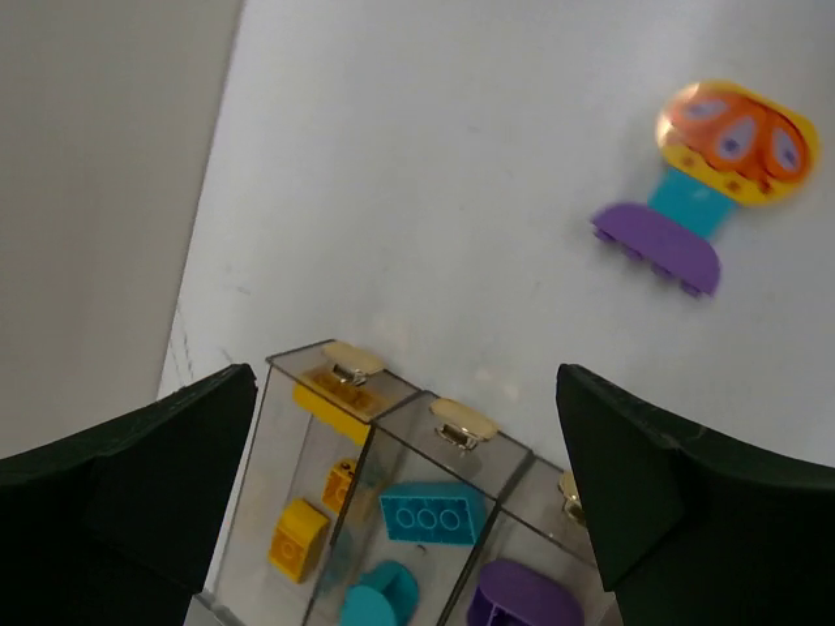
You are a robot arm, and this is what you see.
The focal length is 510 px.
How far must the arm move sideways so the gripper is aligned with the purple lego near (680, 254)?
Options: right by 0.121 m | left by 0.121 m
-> right by 0.121 m
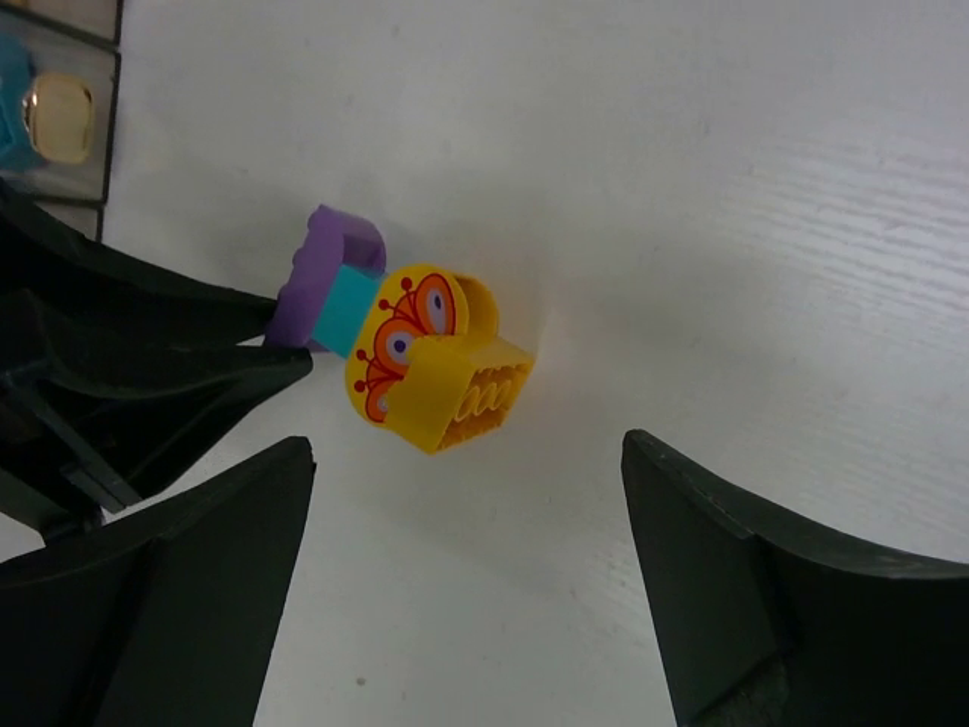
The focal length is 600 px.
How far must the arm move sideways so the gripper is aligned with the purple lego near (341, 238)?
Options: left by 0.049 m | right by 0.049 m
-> left by 0.049 m
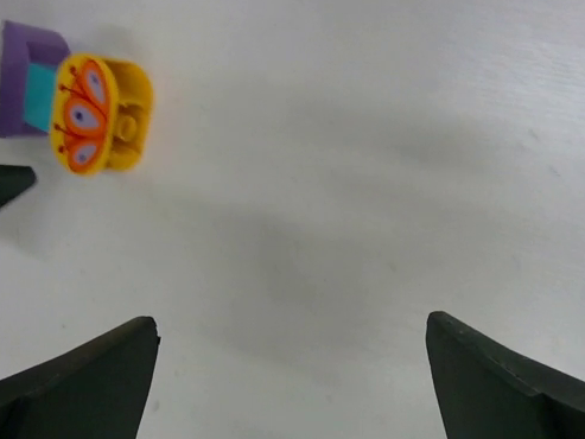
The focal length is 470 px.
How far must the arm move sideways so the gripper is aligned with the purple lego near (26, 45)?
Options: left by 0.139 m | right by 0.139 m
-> left by 0.139 m
